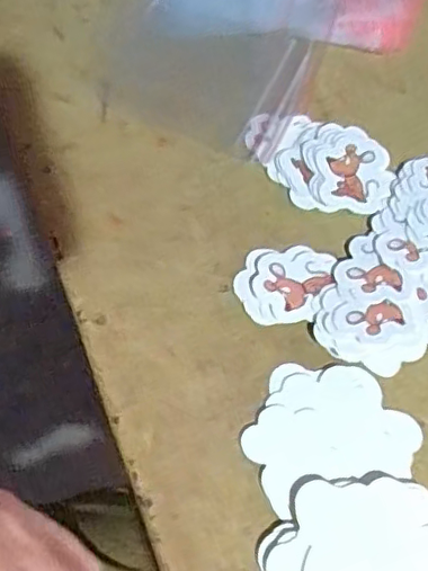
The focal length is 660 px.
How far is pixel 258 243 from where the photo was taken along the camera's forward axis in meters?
0.298

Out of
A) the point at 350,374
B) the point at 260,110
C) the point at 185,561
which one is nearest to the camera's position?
the point at 185,561

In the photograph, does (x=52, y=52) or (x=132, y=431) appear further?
(x=52, y=52)

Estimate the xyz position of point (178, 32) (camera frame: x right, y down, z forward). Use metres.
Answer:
(-0.019, -0.138, 0.355)

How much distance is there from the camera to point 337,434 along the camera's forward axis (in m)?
0.260

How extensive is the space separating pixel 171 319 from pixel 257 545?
0.096m

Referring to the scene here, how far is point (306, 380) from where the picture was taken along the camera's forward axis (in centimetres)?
27.0

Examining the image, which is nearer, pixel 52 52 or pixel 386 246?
pixel 386 246

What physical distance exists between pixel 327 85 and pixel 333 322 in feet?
0.444

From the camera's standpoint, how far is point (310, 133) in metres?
0.322

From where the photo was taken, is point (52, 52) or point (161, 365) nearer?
point (161, 365)

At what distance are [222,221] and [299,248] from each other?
0.125 ft

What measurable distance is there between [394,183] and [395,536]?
0.516 ft

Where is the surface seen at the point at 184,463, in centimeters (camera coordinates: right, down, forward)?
(-1.2, 6.8, 25.5)

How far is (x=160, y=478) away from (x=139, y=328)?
63 millimetres

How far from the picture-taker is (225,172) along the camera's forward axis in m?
0.320

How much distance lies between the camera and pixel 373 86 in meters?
0.342

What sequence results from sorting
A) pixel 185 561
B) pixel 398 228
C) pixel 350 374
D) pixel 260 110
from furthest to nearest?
pixel 260 110
pixel 398 228
pixel 350 374
pixel 185 561

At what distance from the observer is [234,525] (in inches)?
9.66

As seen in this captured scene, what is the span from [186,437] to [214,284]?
69 millimetres

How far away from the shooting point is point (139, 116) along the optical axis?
0.335m

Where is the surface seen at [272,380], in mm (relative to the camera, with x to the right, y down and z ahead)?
(24, 39, 271)

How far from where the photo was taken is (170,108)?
1.110ft
